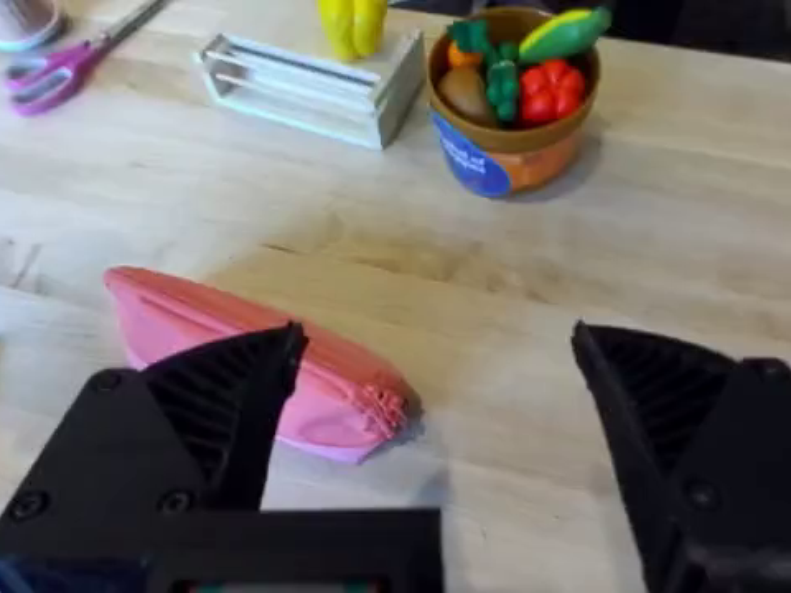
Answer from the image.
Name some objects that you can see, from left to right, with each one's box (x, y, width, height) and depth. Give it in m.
1. purple scissors: [5, 0, 163, 117], 0.616 m
2. pink pencil pouch: [104, 267, 306, 196], 0.373 m
3. white wooden crate: [196, 18, 229, 130], 0.573 m
4. orange plastic pot: [428, 7, 172, 191], 0.484 m
5. brown toy potato: [438, 68, 60, 59], 0.467 m
6. orange toy carrot: [447, 41, 36, 28], 0.486 m
7. green toy broccoli: [486, 43, 33, 79], 0.472 m
8. green toy corn: [519, 7, 92, 57], 0.467 m
9. red toy pepper: [521, 59, 64, 66], 0.461 m

